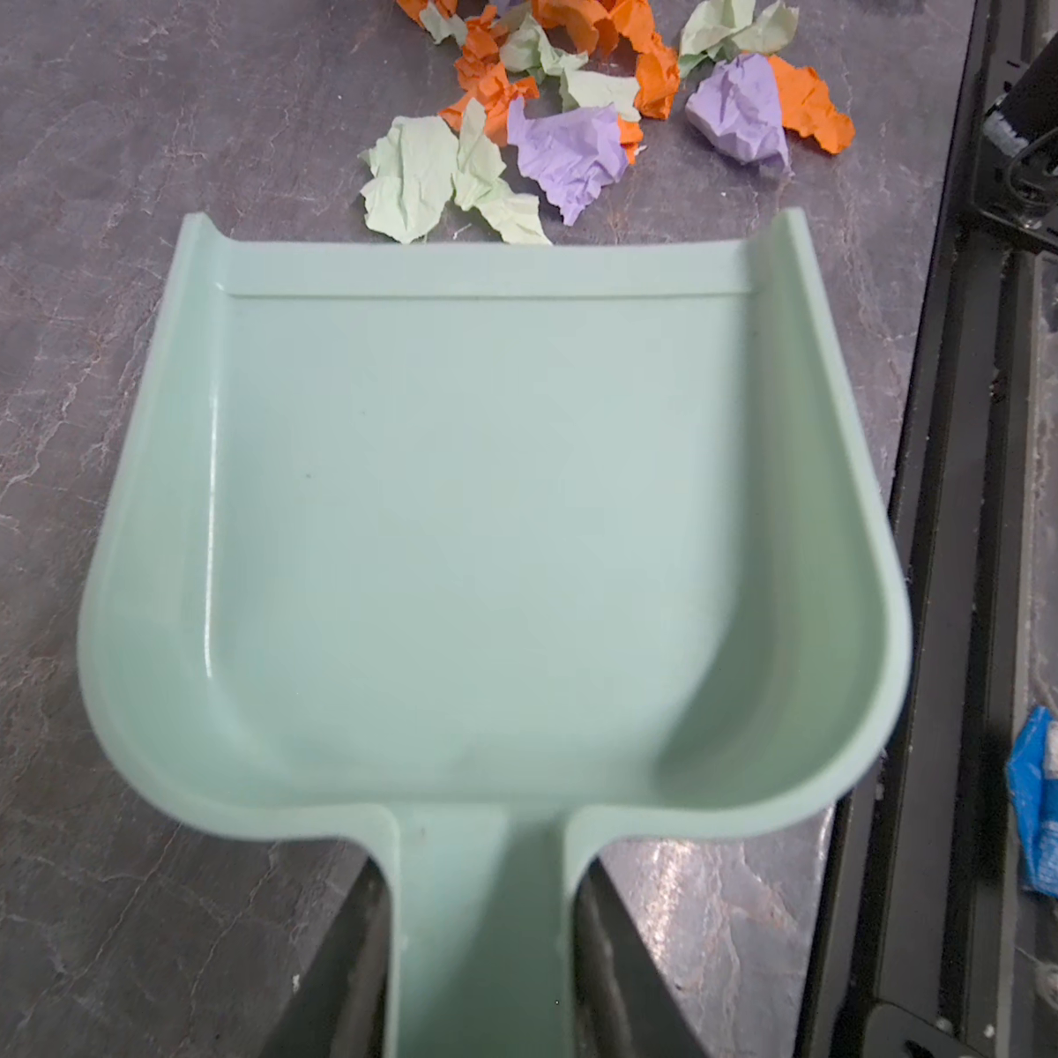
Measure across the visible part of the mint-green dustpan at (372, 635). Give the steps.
Physical size ≈ 13.6 cm
Edges: (78, 638), (910, 632)
Size in the image = √((910 - 78)² + (638 - 632)²) = 832 px
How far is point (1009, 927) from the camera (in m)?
0.206
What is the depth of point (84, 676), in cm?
9.6
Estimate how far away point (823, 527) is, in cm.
11.4
